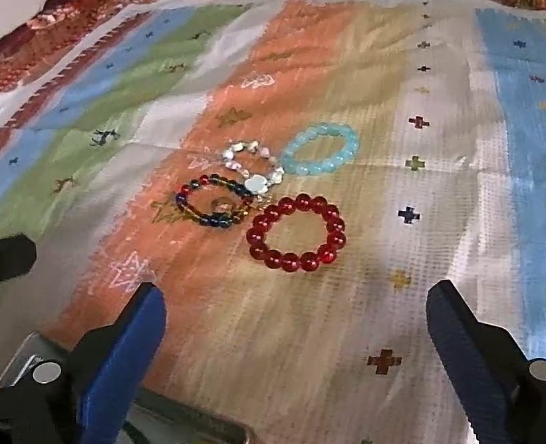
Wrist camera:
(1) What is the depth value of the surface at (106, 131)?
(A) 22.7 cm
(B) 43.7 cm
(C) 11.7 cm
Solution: (B)
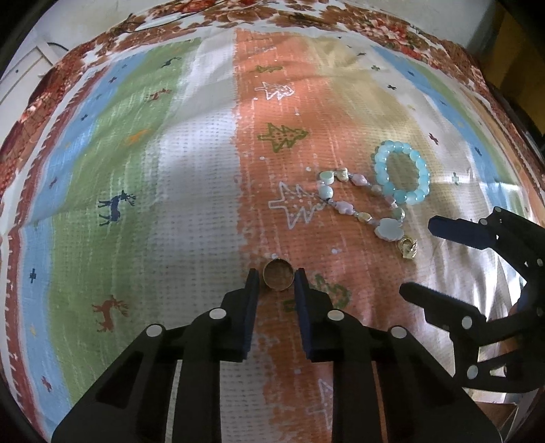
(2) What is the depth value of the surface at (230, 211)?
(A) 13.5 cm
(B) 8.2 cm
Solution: (A)
